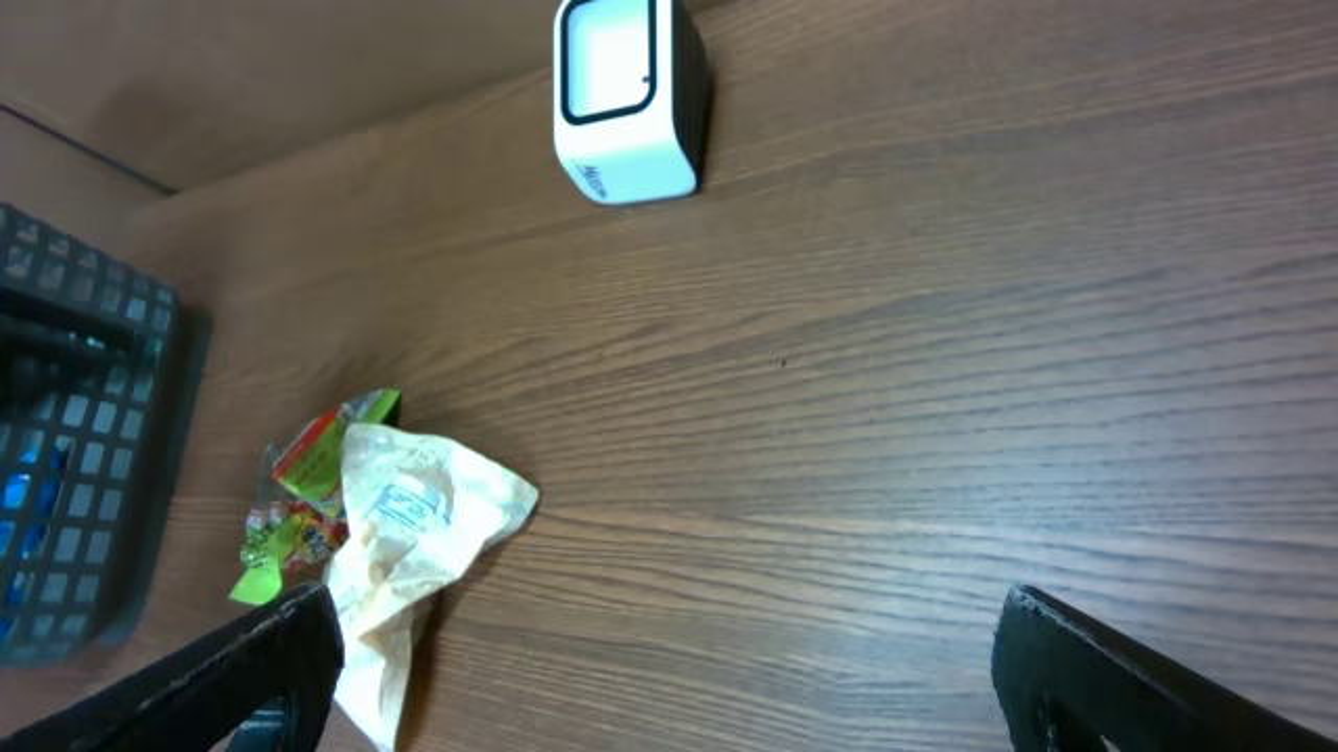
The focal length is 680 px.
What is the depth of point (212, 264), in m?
0.752
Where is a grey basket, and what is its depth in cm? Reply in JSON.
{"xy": [99, 335], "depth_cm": 57.5}
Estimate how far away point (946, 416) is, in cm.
33.7
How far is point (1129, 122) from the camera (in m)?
0.341
